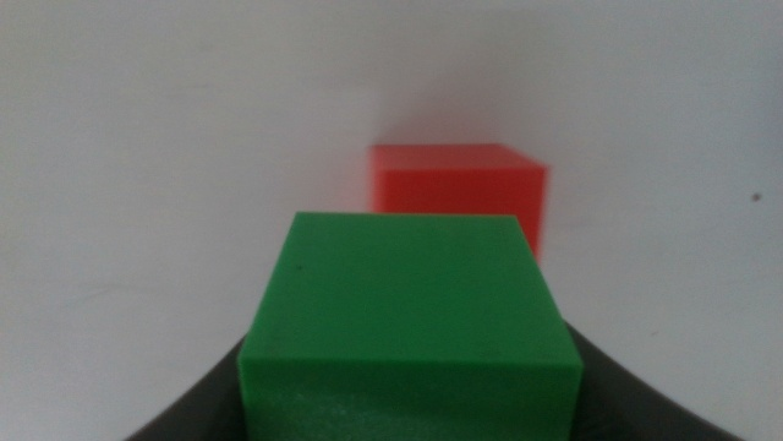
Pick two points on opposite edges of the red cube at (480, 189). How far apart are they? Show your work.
True size ≈ 6.0 cm
Edges: (370, 159), (543, 206)
Size in the image = sqrt((543 - 370)^2 + (206 - 159)^2) = 179 px
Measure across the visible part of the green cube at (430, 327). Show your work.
True size ≈ 5.4 cm
Edges: (252, 327), (564, 327)
Size in the image = 564 - 252 = 312 px
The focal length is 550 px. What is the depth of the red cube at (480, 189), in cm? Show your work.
Depth = focal length * true size / size in the image = 550 * 6.0 / 179 = 18.4 cm
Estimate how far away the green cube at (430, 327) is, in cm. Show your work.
Depth = focal length * true size / size in the image = 550 * 5.4 / 312 = 9.5 cm
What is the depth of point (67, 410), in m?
0.216
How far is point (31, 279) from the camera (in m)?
0.202
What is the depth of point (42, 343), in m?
0.208
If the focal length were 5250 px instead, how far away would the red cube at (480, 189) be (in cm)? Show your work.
Depth = focal length * true size / size in the image = 5250 * 6.0 / 179 = 176.0 cm
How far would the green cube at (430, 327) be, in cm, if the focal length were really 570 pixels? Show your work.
Depth = focal length * true size / size in the image = 570 * 5.4 / 312 = 9.9 cm
